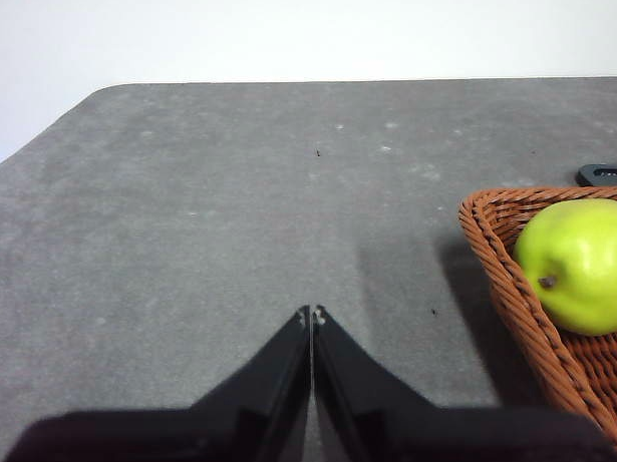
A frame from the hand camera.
How much further away from here is point (436, 107) than the basket seen at (504, 278)? I need it in cm. Tell me briefly.

About 39.8 cm further away.

Quick one: point (164, 98) or point (327, 372), which is farther out from the camera? Answer in a sentence.

Point (164, 98) is further away.

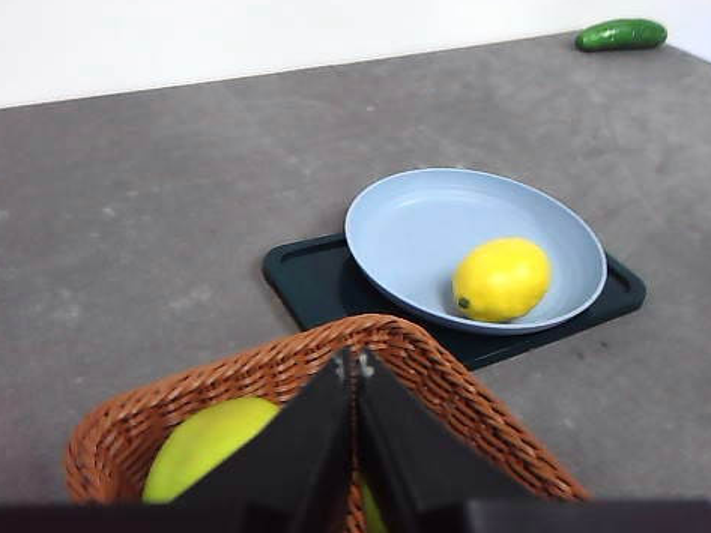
How much further away from here is point (259, 227) than point (364, 377)? I need it in cm. Tell me briefly.

About 45.5 cm further away.

Quick one: the basket seen at (456, 401) or the green cucumber seen at (621, 32), which is farther out from the camera? Answer in a sentence.

The green cucumber is further away.

